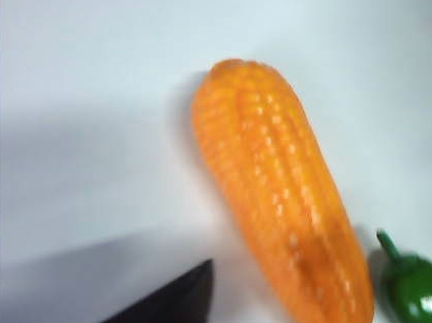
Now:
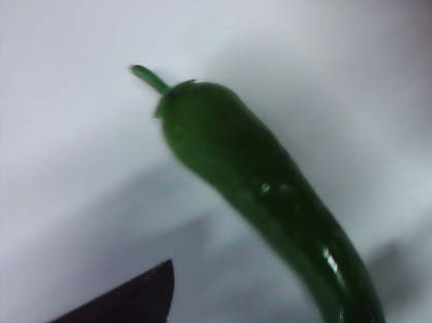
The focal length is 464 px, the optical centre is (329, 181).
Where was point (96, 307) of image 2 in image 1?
on the gripper
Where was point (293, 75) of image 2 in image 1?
out of view
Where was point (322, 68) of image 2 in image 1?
out of view
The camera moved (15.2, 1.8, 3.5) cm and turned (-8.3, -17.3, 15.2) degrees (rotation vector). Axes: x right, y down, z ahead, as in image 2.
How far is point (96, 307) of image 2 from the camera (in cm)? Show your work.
In image 1: it moves with the camera, so can't triangulate
Depth by eye ≈ 10.1 cm
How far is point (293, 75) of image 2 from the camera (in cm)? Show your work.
In image 1: out of view, so can't triangulate
Depth by eye ≈ 19.4 cm
